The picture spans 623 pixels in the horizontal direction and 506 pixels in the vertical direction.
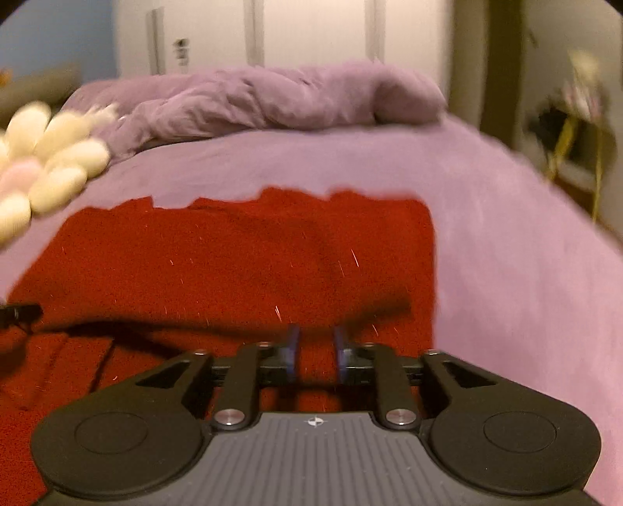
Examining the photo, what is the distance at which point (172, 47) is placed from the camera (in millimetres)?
1497

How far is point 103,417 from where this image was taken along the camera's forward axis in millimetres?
46

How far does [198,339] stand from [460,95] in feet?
12.597

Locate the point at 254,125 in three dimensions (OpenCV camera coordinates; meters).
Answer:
(-0.163, -0.369, 0.698)

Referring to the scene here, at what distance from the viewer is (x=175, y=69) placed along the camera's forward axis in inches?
63.72

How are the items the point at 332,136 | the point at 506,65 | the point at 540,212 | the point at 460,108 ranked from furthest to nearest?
the point at 460,108 → the point at 506,65 → the point at 332,136 → the point at 540,212

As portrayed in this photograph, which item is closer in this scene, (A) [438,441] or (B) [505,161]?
(A) [438,441]

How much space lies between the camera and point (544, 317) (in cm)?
17.5

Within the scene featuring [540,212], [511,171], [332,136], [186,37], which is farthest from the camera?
[186,37]

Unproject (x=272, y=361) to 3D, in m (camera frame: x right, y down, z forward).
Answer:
(-0.014, 0.033, 0.094)

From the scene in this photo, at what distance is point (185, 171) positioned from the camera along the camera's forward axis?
1.590 ft

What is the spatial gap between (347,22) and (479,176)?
5.639 ft

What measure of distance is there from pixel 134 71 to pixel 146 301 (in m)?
2.502

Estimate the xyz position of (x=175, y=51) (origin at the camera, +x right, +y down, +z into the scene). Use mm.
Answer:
(-1033, -1563, 1524)

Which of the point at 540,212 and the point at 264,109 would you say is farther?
the point at 264,109

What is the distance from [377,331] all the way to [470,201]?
26.2 cm

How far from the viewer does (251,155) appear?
513mm

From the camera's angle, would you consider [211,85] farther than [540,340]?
Yes

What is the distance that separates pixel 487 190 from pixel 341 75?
494 mm

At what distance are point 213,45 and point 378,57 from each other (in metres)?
1.141

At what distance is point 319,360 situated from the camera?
14.1 centimetres

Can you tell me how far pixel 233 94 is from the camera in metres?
0.663

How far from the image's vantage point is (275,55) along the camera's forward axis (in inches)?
61.86
